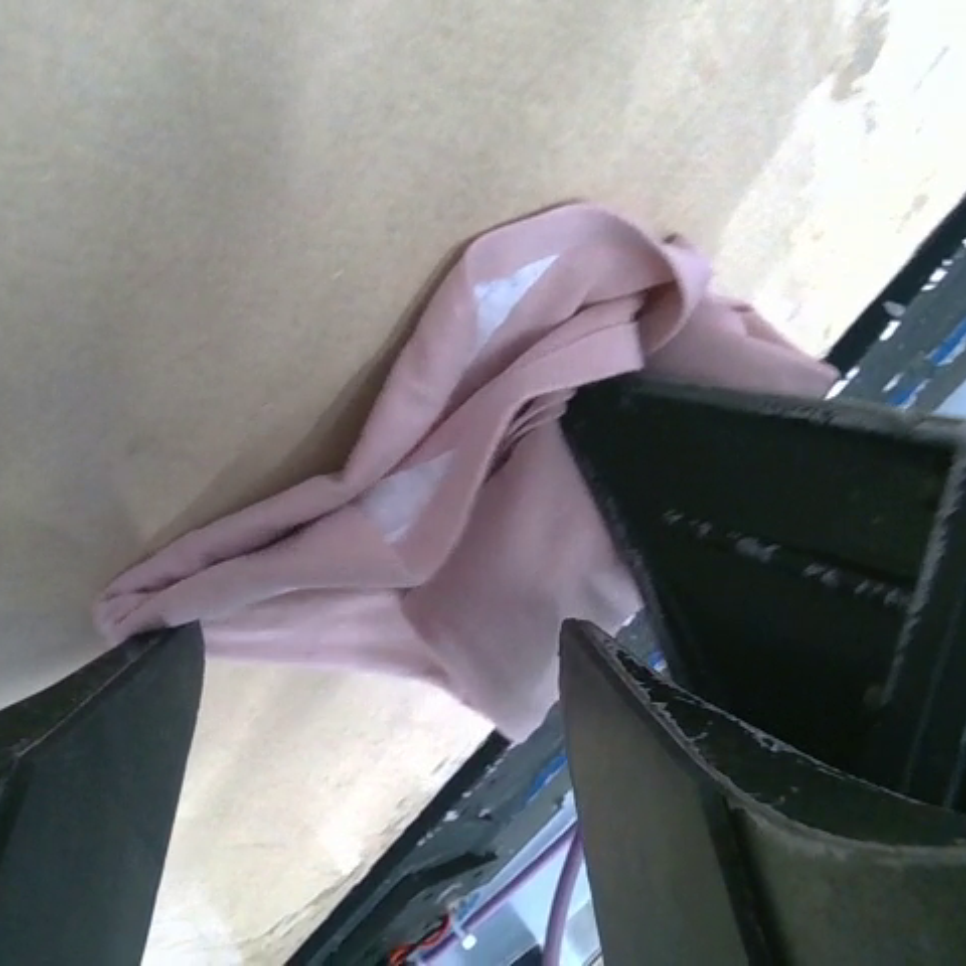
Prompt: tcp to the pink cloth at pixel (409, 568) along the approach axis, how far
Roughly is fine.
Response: 0.01 m

